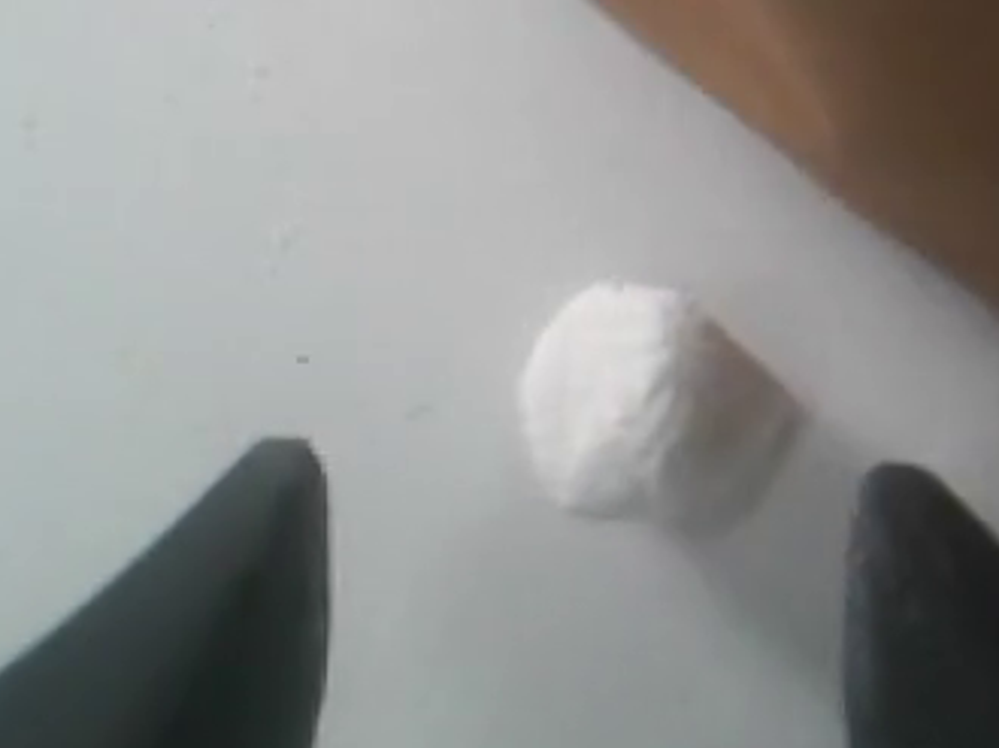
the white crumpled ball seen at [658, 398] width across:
2.6 centimetres
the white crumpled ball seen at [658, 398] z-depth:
12.6 centimetres
